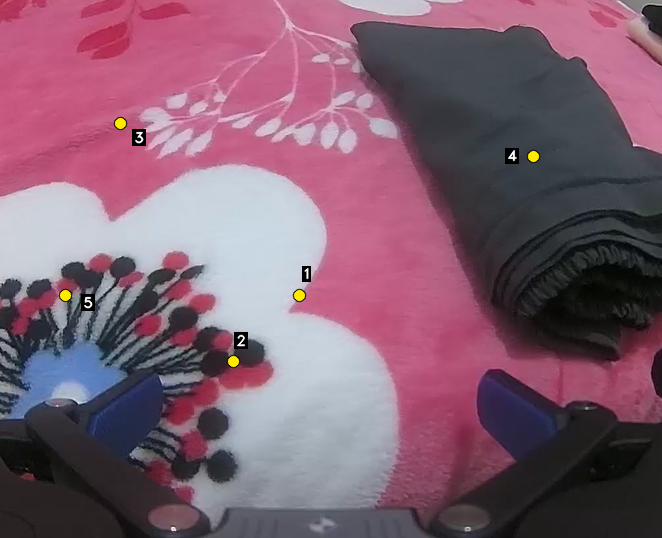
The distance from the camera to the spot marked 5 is 175 mm.
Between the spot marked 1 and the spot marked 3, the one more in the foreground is the spot marked 1.
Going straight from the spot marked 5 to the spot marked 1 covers 94 mm.
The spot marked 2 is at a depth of 166 mm.
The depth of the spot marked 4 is 184 mm.
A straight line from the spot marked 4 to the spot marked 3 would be 218 mm long.
